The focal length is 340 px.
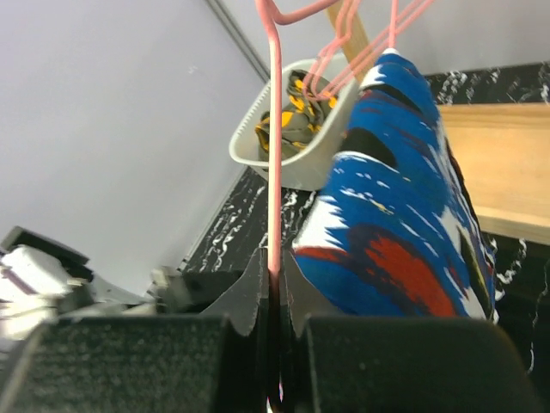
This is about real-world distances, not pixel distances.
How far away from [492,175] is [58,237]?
3.061 ft

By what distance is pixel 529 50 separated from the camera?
0.669m

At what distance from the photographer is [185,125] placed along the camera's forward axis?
962mm

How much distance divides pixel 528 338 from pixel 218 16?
1.031 metres

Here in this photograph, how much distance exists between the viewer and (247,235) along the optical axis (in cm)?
87.0

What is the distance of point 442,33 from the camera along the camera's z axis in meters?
0.722

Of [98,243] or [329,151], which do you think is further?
[98,243]

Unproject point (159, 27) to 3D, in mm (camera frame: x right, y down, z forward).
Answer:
(-307, -472, 861)

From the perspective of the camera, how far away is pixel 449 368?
0.100 ft

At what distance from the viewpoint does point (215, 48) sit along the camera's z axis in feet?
3.220

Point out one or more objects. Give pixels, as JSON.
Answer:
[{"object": "blue trousers", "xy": [396, 216]}]

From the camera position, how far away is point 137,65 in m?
0.843

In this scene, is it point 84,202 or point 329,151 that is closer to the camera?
point 329,151

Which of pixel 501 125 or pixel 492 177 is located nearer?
pixel 492 177

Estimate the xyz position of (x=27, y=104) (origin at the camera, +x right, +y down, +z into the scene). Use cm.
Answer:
(-52.8, -22.2, 70.1)

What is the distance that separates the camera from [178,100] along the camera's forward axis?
3.063 feet

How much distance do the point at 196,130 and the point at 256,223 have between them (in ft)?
1.131

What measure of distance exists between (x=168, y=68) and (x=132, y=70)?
9.9 cm
